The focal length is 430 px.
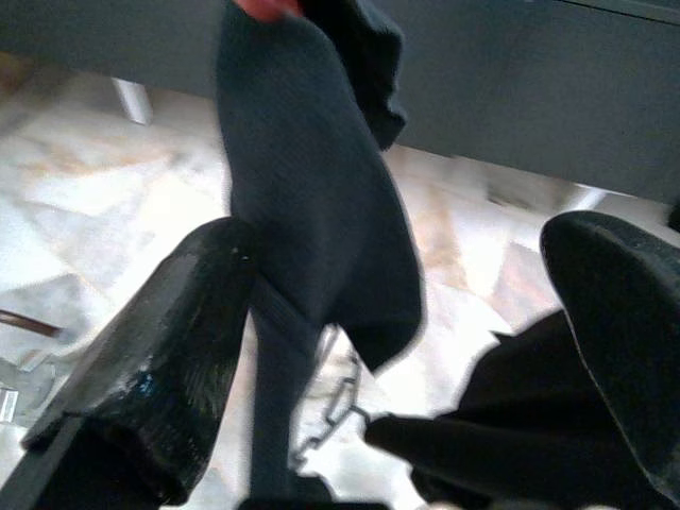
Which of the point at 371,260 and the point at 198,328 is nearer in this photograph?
the point at 198,328

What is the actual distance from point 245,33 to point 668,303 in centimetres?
9.2

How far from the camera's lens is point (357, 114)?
9.7 centimetres

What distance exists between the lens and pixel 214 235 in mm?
84

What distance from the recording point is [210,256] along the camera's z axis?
75mm

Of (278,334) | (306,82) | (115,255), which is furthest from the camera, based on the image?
(115,255)

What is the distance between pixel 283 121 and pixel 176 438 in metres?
0.065

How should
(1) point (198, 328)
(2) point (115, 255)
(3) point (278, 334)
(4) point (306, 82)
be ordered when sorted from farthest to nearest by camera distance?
1. (2) point (115, 255)
2. (3) point (278, 334)
3. (4) point (306, 82)
4. (1) point (198, 328)

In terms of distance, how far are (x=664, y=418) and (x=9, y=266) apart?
1087 millimetres

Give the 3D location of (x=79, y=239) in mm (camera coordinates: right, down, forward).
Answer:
(-565, -22, 915)

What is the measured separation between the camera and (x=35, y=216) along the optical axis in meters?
0.929

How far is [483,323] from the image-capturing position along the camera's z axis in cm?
92.2

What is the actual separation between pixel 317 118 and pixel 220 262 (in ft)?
0.129

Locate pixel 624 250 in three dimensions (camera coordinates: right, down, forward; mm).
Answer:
(51, 0, 75)

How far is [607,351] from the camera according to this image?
79 millimetres

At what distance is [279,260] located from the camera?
0.102 meters

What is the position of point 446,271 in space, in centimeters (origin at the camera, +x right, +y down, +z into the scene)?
(24.5, 5.0, 97.5)

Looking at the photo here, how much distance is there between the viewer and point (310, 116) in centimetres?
9.2

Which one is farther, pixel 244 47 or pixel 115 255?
pixel 115 255

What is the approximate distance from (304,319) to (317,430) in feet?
2.396

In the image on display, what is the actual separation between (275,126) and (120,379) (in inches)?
2.37

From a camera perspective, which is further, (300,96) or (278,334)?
(278,334)

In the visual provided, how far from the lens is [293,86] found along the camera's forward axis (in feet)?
0.294
